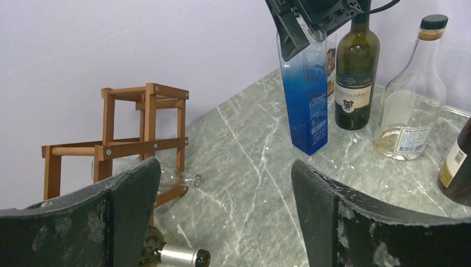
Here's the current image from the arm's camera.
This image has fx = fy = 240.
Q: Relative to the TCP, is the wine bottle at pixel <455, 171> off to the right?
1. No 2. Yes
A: 2
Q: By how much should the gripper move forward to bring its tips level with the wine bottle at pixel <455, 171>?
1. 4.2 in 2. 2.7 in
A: 1
